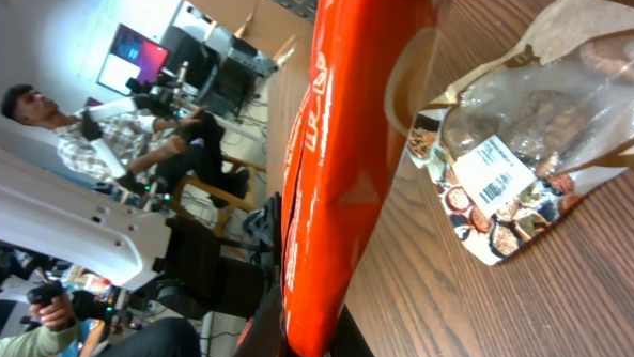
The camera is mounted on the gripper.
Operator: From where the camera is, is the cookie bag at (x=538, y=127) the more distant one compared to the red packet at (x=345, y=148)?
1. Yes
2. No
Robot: 1
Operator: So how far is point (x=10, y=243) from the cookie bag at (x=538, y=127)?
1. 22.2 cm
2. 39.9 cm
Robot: 2
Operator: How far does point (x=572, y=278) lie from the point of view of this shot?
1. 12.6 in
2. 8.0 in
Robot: 2
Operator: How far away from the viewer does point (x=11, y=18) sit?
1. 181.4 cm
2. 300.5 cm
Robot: 2
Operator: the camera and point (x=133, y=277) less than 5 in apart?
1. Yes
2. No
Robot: 2
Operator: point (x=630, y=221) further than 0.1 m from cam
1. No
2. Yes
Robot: 2
